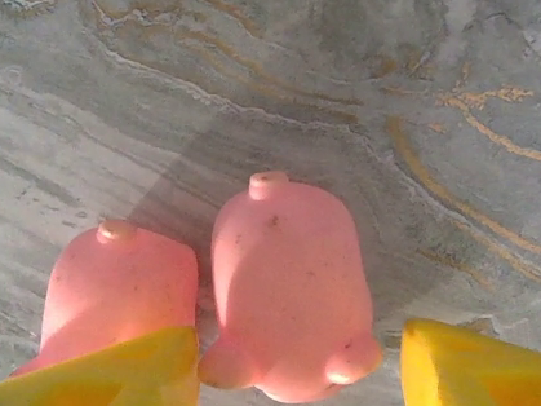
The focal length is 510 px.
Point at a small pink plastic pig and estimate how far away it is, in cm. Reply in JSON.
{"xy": [297, 341], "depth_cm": 8.4}
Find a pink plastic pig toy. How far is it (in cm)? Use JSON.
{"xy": [125, 281], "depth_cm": 9.4}
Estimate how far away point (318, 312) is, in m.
0.084
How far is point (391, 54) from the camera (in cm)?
10.7
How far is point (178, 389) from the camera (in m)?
0.080
